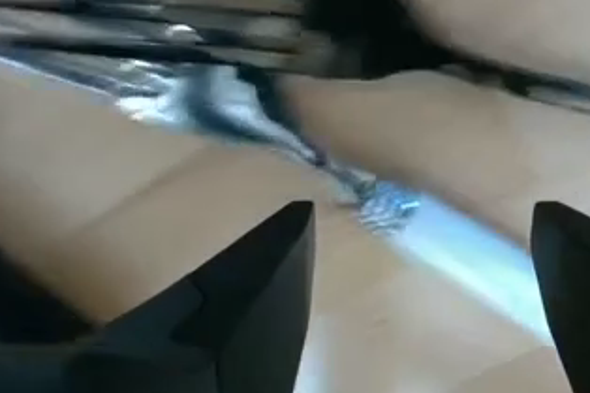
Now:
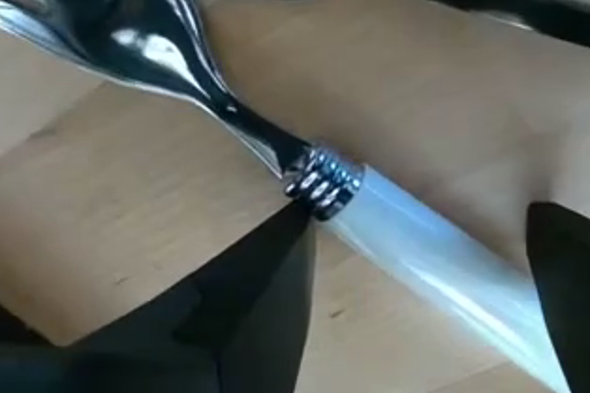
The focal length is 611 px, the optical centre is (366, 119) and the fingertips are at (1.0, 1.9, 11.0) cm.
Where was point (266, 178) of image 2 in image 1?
[341, 208]
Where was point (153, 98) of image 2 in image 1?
[247, 156]
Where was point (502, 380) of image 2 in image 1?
[521, 371]
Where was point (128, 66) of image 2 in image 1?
[230, 134]
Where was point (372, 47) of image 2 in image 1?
[424, 115]
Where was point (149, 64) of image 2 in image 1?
[247, 132]
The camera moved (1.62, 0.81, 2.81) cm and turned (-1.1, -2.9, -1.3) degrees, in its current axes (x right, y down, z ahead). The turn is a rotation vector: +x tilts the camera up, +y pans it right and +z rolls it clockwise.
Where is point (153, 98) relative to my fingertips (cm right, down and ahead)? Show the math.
Same point in image 1: (247, 156)
Lens distortion: small
With the camera's turn undone = (247, 156) rotated by (1.1, 2.9, 1.3) degrees = (278, 142)
Disparity in x = 278 - 153 = 125 px
Pixels from centre = 278 - 366 = -88 px
Depth = (focal length * move right - pixels from centre * move ahead) / disparity = (611 * 1.62 - (-88) * 2.81) / 125 = (989.82 - (-247.28)) / 125 = 1237.1 / 125 = 9.9 cm
Right of the camera = (x - centre x) * depth / focal length = (153 - 366) * 9.9 / 611 = -3.5 cm
Down from the camera = (y - centre y) * depth / focal length = (98 - 119) * 9.9 / 611 = -0.3 cm
Offset = (right, down, depth) - fingertips = (-3.5, -0.3, 9.9) - (1.0, 1.9, 11.0) = (-4.5, -2.2, -1.1) cm
Would closing now pinch that exact spot? no
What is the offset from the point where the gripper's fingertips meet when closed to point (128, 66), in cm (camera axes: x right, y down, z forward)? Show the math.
Same point in image 1: (230, 134)
Lens distortion: small
With the camera's turn undone = (230, 134) rotated by (1.1, 2.9, 1.3) degrees = (262, 119)
Disparity in x = 262 - 128 = 134 px
Pixels from centre = 262 - 366 = -104 px
Depth = (focal length * move right - pixels from centre * move ahead) / disparity = (611 * 1.62 - (-104) * 2.81) / 134 = (989.82 - (-292.24)) / 134 = 1282.06 / 134 = 9.6 cm
Right of the camera = (x - centre x) * depth / focal length = (128 - 366) * 9.6 / 611 = -3.7 cm
Down from the camera = (y - centre y) * depth / focal length = (66 - 119) * 9.6 / 611 = -0.8 cm
Offset = (right, down, depth) - fingertips = (-3.7, -0.8, 9.6) - (1.0, 1.9, 11.0) = (-4.7, -2.7, -1.4) cm
Would closing now pinch that exact spot? no
